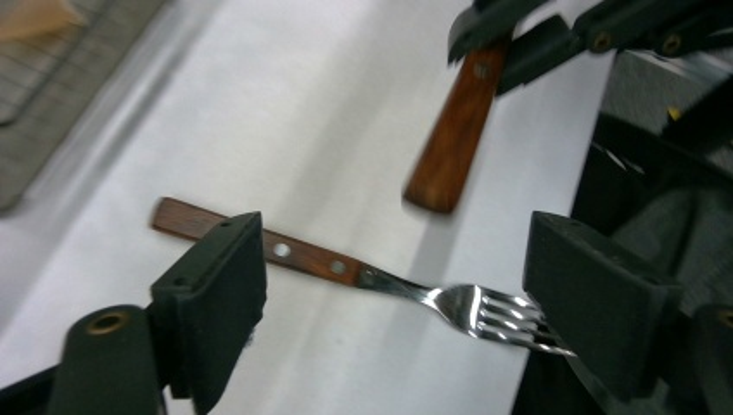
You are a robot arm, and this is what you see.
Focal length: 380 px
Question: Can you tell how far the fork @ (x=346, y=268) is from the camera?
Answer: 173 millimeters

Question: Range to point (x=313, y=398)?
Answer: 167 millimeters

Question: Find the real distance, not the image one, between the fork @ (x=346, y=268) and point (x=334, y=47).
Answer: 123 millimeters

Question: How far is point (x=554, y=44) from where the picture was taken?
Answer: 127 millimeters

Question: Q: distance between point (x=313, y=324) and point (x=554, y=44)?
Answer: 149 millimeters

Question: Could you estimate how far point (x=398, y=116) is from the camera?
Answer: 204 millimeters

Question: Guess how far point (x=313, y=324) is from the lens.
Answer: 174 millimeters

